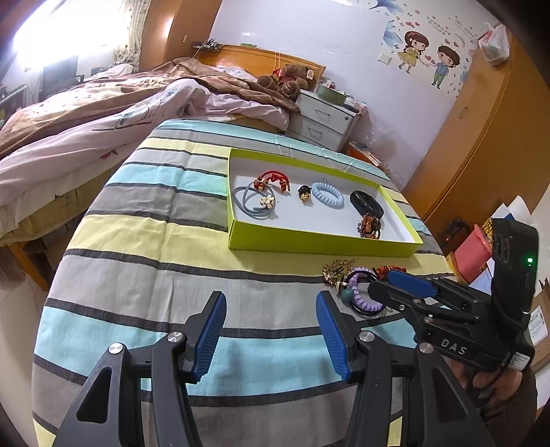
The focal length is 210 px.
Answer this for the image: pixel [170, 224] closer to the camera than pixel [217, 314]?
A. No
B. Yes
A
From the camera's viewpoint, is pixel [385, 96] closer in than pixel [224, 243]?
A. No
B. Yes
A
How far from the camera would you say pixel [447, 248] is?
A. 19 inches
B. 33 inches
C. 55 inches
B
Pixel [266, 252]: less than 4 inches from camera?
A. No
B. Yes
A
